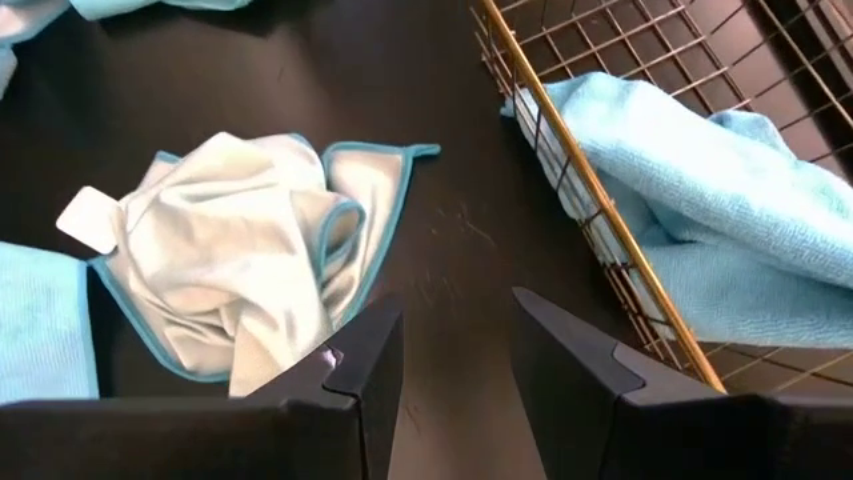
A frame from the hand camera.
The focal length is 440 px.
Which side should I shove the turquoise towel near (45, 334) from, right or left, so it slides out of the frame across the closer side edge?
Right

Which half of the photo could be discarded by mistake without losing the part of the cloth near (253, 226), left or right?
Right

